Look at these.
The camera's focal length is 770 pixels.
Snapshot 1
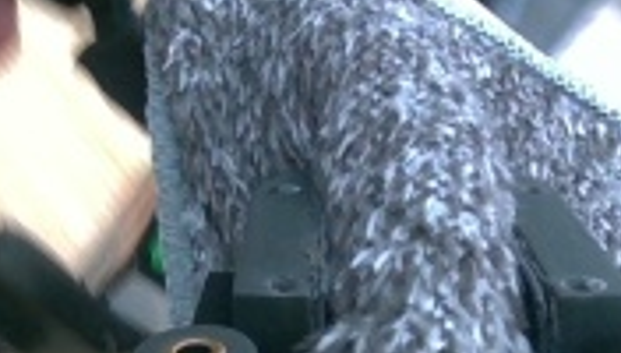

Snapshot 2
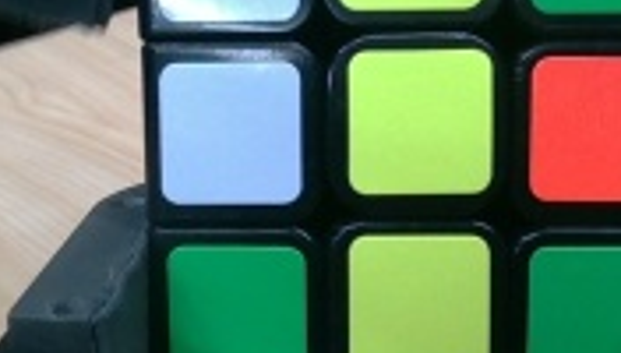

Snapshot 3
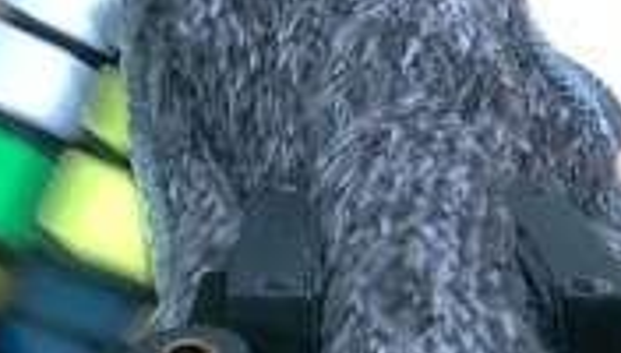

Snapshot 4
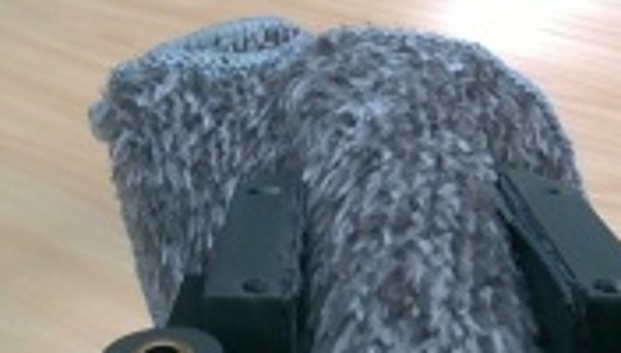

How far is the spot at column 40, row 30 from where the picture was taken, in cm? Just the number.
47.0

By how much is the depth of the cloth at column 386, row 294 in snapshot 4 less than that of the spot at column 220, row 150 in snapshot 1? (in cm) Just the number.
3.9

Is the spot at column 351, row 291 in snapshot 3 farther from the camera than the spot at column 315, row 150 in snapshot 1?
no

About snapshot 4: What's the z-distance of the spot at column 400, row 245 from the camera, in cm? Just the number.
8.4

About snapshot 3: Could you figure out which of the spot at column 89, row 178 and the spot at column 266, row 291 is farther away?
spot at column 89, row 178

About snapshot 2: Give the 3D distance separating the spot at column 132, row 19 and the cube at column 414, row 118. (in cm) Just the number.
51.1

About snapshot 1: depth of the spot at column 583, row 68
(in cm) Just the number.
235.0

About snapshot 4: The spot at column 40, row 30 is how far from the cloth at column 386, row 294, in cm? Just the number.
43.8

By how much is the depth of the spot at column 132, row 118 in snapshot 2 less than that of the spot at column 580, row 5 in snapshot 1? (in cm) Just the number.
147.3

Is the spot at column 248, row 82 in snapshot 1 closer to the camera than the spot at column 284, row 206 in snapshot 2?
no

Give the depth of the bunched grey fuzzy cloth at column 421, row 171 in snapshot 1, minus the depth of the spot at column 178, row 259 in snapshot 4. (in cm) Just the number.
-2.5

